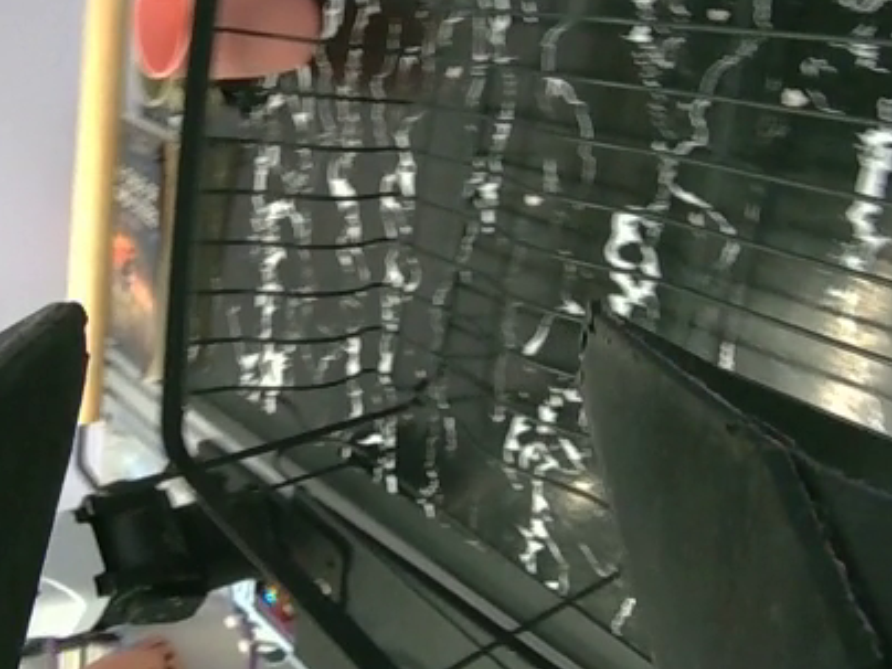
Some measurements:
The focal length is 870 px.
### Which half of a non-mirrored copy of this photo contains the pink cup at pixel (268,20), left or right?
left

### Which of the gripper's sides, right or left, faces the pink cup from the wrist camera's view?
left

